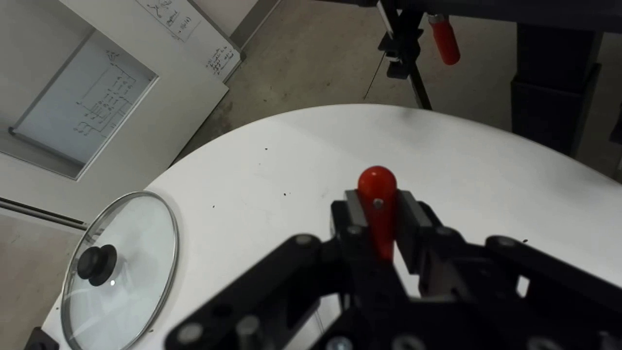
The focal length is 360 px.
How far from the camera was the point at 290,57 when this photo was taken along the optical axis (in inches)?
66.07

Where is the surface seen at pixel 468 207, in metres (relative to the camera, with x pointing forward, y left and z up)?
(0.339, -0.150, -0.031)

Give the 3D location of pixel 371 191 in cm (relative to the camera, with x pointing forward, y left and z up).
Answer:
(15.8, -2.7, -0.7)

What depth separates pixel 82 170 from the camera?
5.113 ft

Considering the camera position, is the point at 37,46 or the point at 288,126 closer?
the point at 288,126

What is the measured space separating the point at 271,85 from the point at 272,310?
1648mm

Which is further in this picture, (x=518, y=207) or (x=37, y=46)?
(x=37, y=46)

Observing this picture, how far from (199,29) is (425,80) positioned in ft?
3.454

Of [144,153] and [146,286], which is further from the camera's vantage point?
[144,153]

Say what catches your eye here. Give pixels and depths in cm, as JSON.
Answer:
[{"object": "small spoon", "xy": [378, 185], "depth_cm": 15.8}]

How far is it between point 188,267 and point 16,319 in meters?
2.010

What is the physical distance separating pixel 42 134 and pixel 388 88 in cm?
140.4

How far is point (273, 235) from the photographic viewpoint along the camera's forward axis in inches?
17.17

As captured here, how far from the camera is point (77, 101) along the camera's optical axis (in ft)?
4.850

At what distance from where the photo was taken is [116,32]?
1.388 meters

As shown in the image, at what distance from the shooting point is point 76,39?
1384 mm

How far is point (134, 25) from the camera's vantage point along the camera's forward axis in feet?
4.652

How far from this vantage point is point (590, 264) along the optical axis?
10.99 inches
